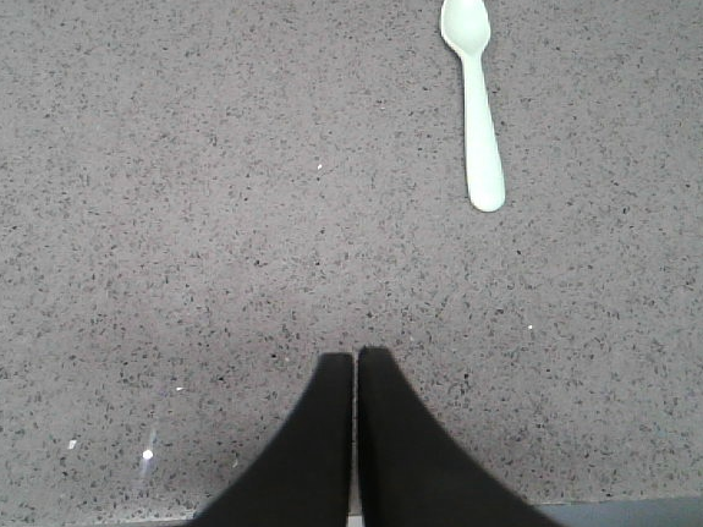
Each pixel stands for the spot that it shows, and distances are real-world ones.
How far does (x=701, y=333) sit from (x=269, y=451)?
0.337m

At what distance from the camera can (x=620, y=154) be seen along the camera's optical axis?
0.380 metres

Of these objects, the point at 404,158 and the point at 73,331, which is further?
the point at 404,158

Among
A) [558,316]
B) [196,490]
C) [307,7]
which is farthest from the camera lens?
[307,7]

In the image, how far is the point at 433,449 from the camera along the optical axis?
82 mm

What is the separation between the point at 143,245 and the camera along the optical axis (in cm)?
33.6

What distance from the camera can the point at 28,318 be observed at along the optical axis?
319mm

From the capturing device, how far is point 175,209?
344mm

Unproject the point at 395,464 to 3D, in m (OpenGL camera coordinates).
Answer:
(0.006, -0.026, -0.079)

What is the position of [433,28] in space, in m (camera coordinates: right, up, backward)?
(0.055, 0.156, -0.399)

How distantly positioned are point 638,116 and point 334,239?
0.216 meters

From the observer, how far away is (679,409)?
333mm

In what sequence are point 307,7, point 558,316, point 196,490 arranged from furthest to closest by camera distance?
point 307,7 → point 558,316 → point 196,490

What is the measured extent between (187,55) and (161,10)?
0.039 m

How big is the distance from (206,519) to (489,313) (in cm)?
28.8

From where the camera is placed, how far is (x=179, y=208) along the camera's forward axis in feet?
1.130

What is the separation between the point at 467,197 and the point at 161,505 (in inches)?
9.13

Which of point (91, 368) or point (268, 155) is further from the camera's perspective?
point (268, 155)

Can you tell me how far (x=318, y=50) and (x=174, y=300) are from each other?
183 millimetres

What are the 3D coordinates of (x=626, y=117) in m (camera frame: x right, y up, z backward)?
(0.177, 0.094, -0.389)

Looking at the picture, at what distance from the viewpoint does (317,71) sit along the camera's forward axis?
1.250 ft

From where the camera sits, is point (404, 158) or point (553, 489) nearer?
point (553, 489)

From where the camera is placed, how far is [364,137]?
0.369 m
